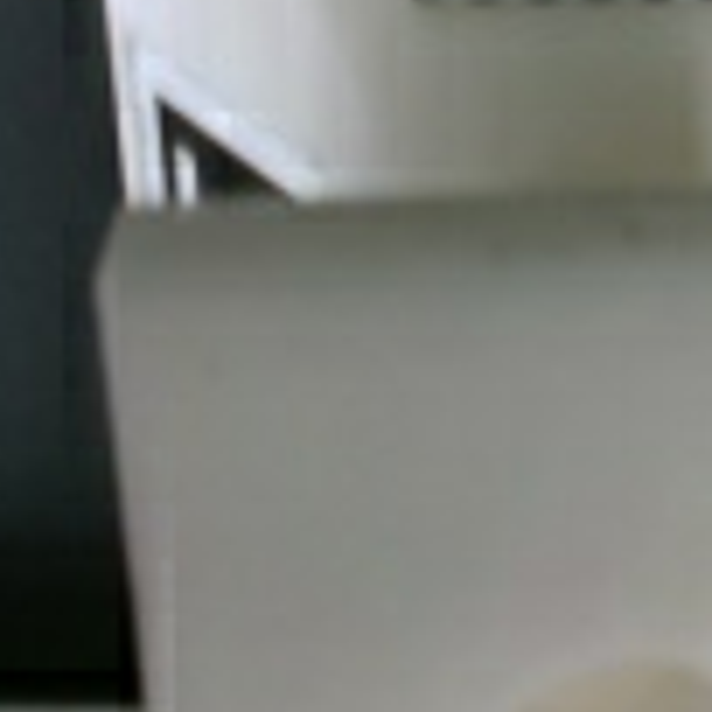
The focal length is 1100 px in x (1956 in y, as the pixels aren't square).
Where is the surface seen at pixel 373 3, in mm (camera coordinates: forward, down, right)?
(93, -17, 1)

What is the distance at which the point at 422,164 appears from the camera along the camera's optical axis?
95 mm

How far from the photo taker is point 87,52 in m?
0.120

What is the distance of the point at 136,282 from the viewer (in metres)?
0.057

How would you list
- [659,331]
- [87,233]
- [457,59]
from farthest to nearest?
1. [87,233]
2. [457,59]
3. [659,331]

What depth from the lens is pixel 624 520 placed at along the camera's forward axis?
0.196 ft

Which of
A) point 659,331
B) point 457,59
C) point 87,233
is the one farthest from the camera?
point 87,233

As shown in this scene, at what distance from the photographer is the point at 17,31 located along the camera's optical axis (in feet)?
0.394

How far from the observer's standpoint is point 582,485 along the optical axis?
0.059 meters

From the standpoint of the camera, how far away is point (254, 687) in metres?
0.065

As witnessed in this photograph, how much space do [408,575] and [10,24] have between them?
0.244 feet

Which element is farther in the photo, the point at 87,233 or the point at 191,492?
the point at 87,233

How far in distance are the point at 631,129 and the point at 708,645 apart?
36 millimetres

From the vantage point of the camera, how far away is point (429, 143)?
0.094 meters

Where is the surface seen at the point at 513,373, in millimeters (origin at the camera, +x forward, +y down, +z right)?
(57, 1, 8)

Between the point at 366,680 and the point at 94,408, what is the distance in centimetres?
7.6

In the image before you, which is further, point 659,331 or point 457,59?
point 457,59

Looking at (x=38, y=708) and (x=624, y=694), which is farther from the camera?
(x=38, y=708)

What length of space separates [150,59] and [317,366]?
5.1 cm

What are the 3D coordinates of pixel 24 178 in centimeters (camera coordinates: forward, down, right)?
(12.5, -1.1, -3.5)

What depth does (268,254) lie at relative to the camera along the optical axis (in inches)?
2.26
